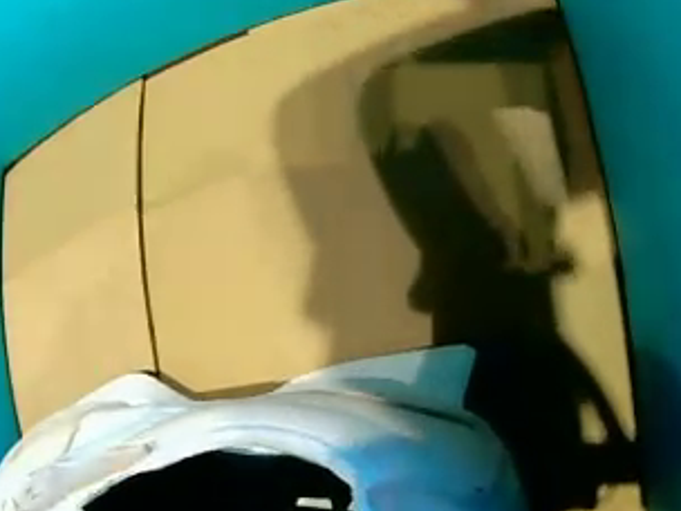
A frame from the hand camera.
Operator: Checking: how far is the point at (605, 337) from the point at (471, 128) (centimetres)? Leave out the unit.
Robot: 9.9
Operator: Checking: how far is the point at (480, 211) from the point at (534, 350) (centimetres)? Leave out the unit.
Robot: 5.8
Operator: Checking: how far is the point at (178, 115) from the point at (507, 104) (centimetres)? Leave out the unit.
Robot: 16.1
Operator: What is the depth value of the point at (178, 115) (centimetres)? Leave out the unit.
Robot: 23.3
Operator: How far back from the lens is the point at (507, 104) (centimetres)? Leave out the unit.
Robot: 18.2
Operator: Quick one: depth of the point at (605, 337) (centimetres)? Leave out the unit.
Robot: 15.6
